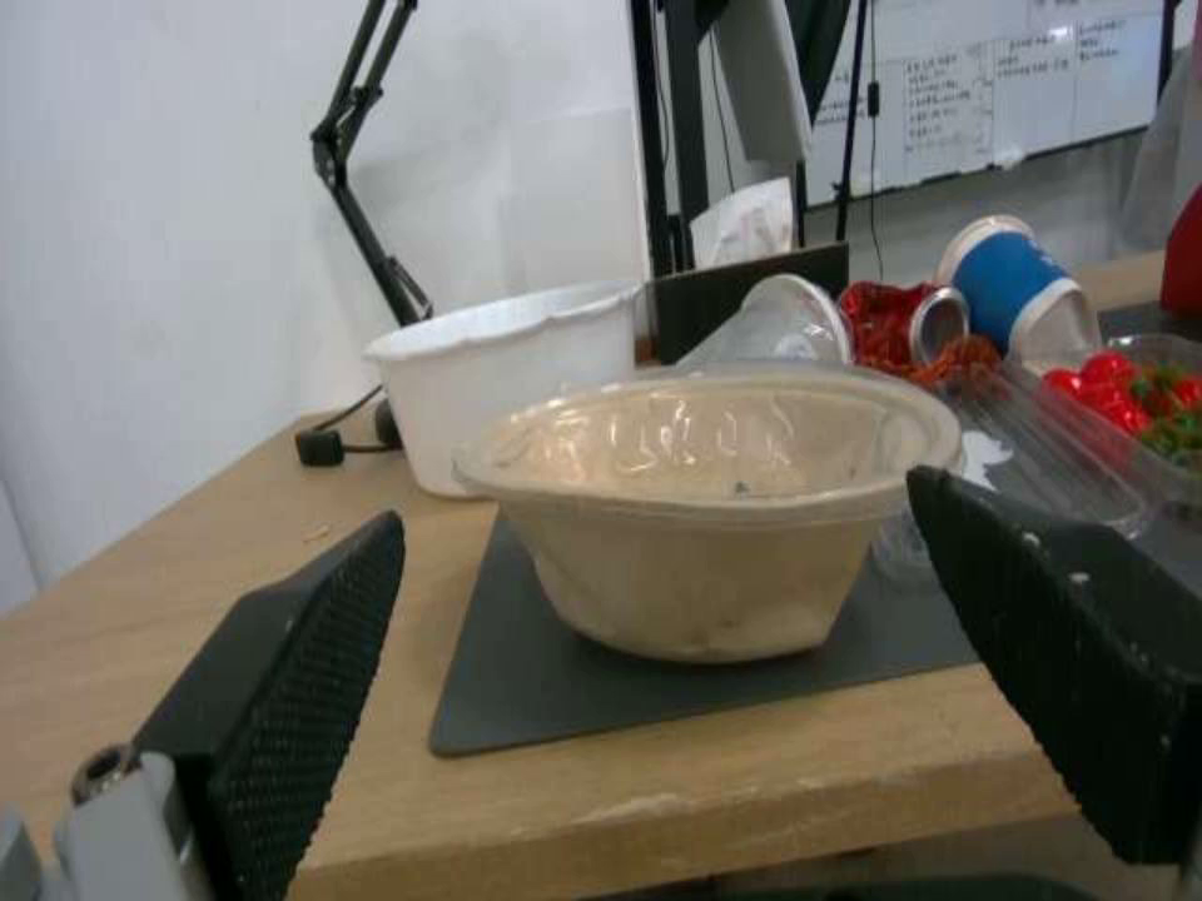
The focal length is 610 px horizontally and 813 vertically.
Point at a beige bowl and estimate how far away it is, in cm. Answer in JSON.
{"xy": [701, 499], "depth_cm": 18.4}
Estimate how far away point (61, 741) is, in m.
0.269
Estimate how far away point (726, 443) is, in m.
0.295
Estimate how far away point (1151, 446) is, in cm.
28.2
